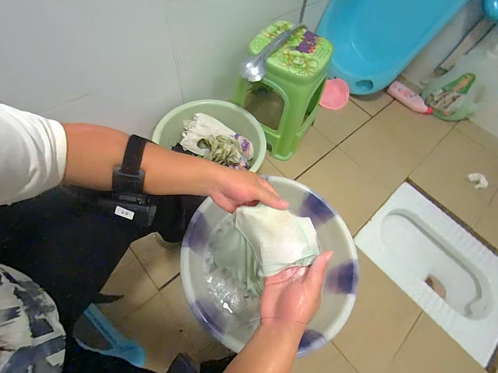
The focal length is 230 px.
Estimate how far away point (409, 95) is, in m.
1.12
